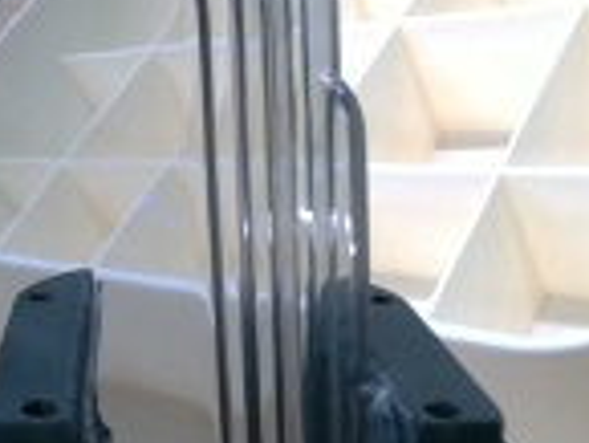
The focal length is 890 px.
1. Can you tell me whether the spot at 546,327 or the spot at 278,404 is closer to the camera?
The spot at 278,404.
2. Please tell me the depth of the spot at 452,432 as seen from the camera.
7.6cm.
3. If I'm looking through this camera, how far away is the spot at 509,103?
30.1cm.
